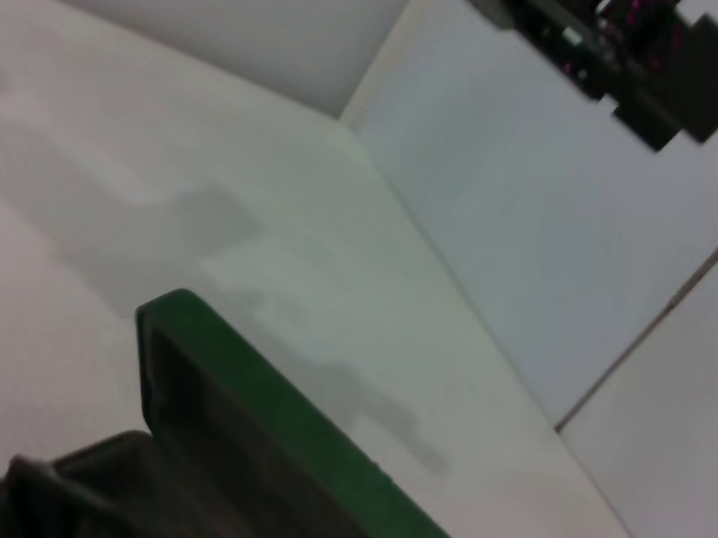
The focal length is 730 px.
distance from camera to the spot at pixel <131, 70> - 54.8 cm
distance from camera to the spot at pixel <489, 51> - 55.0 cm
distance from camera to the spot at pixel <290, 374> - 36.4 cm
